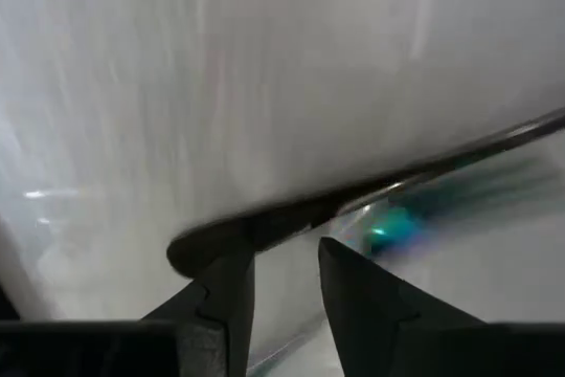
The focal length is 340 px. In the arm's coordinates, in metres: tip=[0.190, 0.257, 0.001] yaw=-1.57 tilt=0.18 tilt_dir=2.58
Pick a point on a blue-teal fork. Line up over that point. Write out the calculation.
Blue-teal fork: pixel (396, 226)
Spot straight below the gripper: (288, 247)
Offset right in the image ~ 0.033 m
Offset up in the image ~ 0.009 m
Image right, in the arm's axes = (cos(yaw), sin(yaw)) = (cos(-1.57), sin(-1.57)) = (0.001, -1.000)
Image up, in the arm's axes = (-sin(yaw), cos(yaw)) = (1.000, 0.001)
Move = offset right * image right + offset up * image up = 0.033 * (0.001, -1.000) + 0.009 * (1.000, 0.001) = (0.009, -0.033) m
Target = tip + move = (0.190, 0.257) + (0.009, -0.033) = (0.199, 0.224) m
Length of the move = sqrt(0.009**2 + (-0.033)**2) = 0.034 m
Lined up already (within 0.02 m)? 0.034 >= 0.02, so no
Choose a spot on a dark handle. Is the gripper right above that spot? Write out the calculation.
Dark handle: pixel (232, 233)
Spot straight below the gripper: (288, 247)
Offset right in the image ~ -0.018 m
Offset up in the image ~ 0.006 m
Image right, in the arm's axes = (cos(yaw), sin(yaw)) = (cos(-1.57), sin(-1.57)) = (0.001, -1.000)
Image up, in the arm's axes = (-sin(yaw), cos(yaw)) = (1.000, 0.001)
Move = offset right * image right + offset up * image up = -0.018 * (0.001, -1.000) + 0.006 * (1.000, 0.001) = (0.006, 0.018) m
Target = tip + move = (0.190, 0.257) + (0.006, 0.018) = (0.196, 0.275) m
Length of the move = sqrt(0.006**2 + 0.018**2) = 0.019 m
Lined up (within 0.02 m)? 0.019 < 0.02, so yes
